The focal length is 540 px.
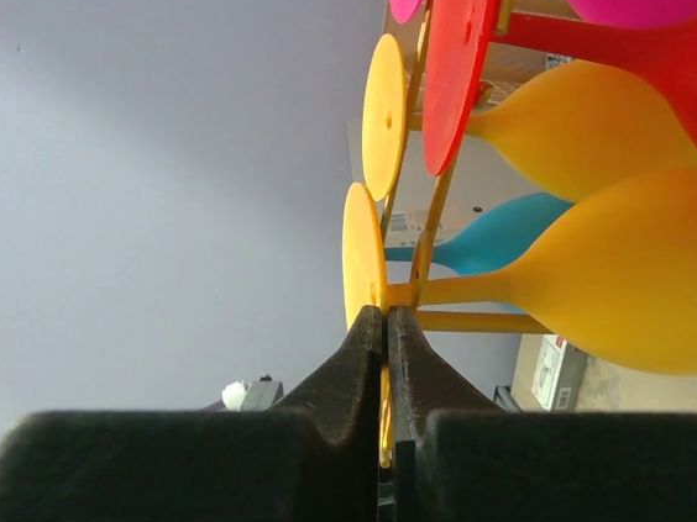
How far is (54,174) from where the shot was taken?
715 millimetres

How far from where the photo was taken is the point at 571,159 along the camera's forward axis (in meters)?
0.248

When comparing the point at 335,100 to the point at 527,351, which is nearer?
the point at 335,100

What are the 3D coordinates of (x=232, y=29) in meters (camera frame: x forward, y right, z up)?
(0.674, -0.142, 0.288)

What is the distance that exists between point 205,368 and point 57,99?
0.411 meters

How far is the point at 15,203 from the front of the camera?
0.722 meters

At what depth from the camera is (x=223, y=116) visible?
2.320ft

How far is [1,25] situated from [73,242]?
270 mm

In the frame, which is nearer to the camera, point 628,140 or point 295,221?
point 628,140

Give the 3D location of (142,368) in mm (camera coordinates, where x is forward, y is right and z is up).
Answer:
(810, -299, -157)

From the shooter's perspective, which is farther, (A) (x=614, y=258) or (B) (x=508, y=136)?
(B) (x=508, y=136)

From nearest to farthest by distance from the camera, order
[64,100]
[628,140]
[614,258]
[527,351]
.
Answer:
1. [614,258]
2. [628,140]
3. [64,100]
4. [527,351]

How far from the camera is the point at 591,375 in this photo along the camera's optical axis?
629 mm

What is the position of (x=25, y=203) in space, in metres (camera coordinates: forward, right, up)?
(0.723, -0.416, 0.075)

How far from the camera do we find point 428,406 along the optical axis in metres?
0.078

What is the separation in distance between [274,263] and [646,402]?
1.643 feet

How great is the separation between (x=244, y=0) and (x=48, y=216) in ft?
1.237

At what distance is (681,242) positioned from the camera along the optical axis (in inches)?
6.39

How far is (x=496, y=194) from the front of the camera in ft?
1.667

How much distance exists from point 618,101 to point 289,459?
25.5 cm

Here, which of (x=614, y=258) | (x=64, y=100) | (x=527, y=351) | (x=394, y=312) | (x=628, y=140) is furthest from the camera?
(x=527, y=351)

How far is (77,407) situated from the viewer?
82.1 cm

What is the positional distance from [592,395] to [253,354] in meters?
0.477
